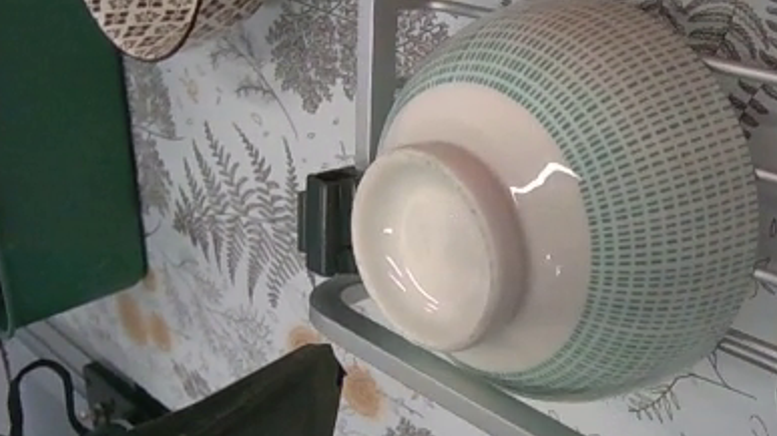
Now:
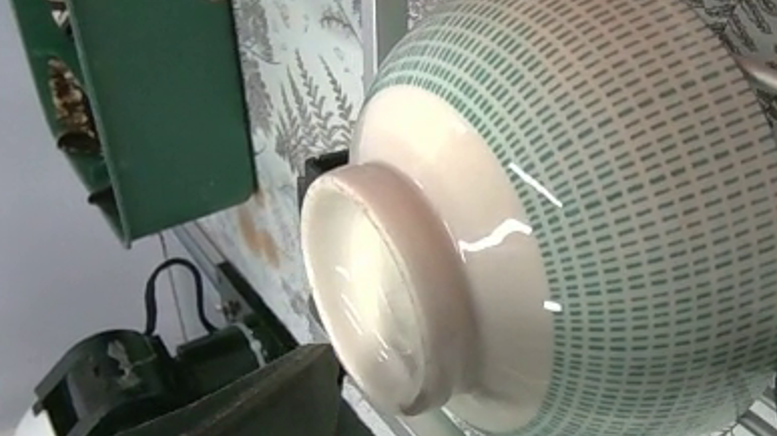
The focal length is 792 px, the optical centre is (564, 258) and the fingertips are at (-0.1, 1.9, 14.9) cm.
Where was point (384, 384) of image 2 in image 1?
[434, 328]
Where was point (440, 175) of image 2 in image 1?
[492, 140]
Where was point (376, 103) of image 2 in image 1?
[419, 101]
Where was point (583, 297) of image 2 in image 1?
[613, 221]
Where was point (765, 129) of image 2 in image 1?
[726, 101]
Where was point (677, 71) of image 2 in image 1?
[661, 59]
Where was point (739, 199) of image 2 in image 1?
[716, 148]
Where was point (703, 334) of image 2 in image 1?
[700, 251]
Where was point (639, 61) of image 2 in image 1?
[635, 52]
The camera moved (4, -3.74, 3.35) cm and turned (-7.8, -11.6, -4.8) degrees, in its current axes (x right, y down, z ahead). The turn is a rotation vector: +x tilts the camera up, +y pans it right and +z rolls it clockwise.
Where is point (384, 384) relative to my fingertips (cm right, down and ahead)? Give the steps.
Same point in image 1: (434, 328)
Lens distortion: small
Corrected for the turn = (434, 328) rotated by (7.8, 11.6, 4.8) degrees = (595, 215)
Disparity in x = 595 - 384 = 211 px
Pixels from centre = 595 - 564 = 31 px
Depth = (focal length * move right - pixels from centre * move ahead) / disparity = (792 * 4 - 31 * 3.35) / 211 = (3168 - 103.85) / 211 = 3064.15 / 211 = 14.5 cm
Right of the camera = (x - centre x) * depth / focal length = (384 - 564) * 14.5 / 792 = -3.3 cm
Down from the camera = (y - centre y) * depth / focal length = (384 - 258) * 14.5 / 792 = 2.3 cm
From the fingertips = (right, down, depth) - fingertips = (-3.3, 2.3, 14.5) - (-0.1, 1.9, 14.9) = (-3.2, 0.4, -0.4) cm
Between the fingers? maybe
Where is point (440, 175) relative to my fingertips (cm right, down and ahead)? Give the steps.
Same point in image 1: (492, 140)
Lens distortion: small
Corrected for the turn = (492, 140) rotated by (7.8, 11.6, 4.8) degrees = (668, 27)
Disparity in x = 668 - 440 = 228 px
Pixels from centre = 668 - 564 = 104 px
Depth = (focal length * move right - pixels from centre * move ahead) / disparity = (792 * 4 - 104 * 3.35) / 228 = (3168 - 348.4) / 228 = 2819.6 / 228 = 12.4 cm
Right of the camera = (x - centre x) * depth / focal length = (440 - 564) * 12.4 / 792 = -1.9 cm
Down from the camera = (y - centre y) * depth / focal length = (175 - 258) * 12.4 / 792 = -1.3 cm
From the fingertips = (right, down, depth) - fingertips = (-1.9, -1.3, 12.4) - (-0.1, 1.9, 14.9) = (-1.8, -3.2, -2.5) cm
Between the fingers? no
